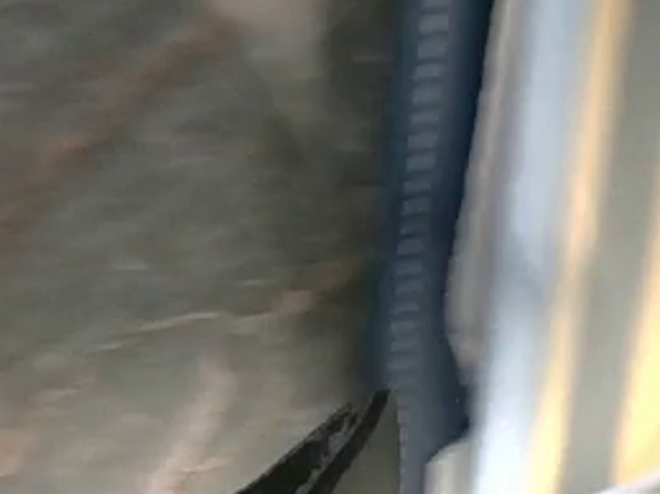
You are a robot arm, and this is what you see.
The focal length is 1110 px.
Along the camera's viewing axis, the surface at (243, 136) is one hundred fifty millimetres out.
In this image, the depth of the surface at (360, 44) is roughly one hundred forty-nine millimetres.
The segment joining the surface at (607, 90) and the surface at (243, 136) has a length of forty-nine millimetres.
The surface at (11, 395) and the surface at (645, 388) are ninety-four millimetres apart.
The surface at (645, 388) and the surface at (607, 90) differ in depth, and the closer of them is the surface at (607, 90).
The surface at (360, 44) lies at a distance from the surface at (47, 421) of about sixty-six millimetres.
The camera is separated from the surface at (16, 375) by one hundred fifty-five millimetres.
